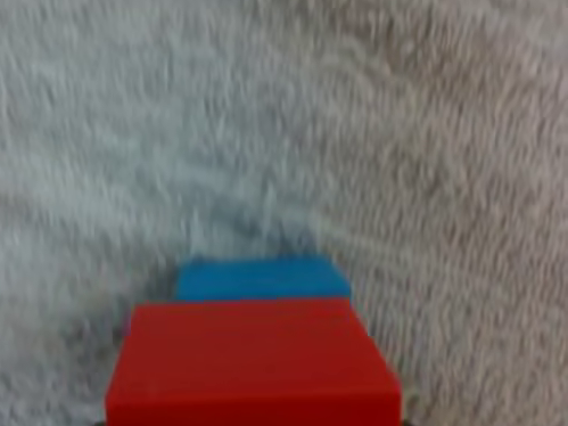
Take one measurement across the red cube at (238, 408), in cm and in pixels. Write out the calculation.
True size ≈ 3.8 cm
Endpoints: (106, 408), (400, 408)
Size in pixels = 400 − 106 = 294 px
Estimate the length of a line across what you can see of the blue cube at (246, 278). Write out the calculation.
True size ≈ 4.1 cm
Endpoints: (176, 280), (342, 276)
Size in pixels = √((342 − 176)² + (280 − 276)²) = 166 px
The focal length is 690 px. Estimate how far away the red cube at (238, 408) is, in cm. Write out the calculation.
Depth = focal length × true size ÷ size in pixels = 690 × 3.8 ÷ 294 = 8.9 cm
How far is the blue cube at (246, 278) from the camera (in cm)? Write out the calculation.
Depth = focal length × true size ÷ size in pixels = 690 × 4.1 ÷ 166 = 17.0 cm
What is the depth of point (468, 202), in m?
0.187
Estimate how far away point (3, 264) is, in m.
0.186
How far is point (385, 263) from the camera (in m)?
0.190
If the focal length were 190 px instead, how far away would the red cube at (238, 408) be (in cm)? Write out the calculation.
Depth = focal length × true size ÷ size in pixels = 190 × 3.8 ÷ 294 = 2.5 cm
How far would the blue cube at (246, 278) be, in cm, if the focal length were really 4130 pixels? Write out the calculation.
Depth = focal length × true size ÷ size in pixels = 4130 × 4.1 ÷ 166 = 102.0 cm
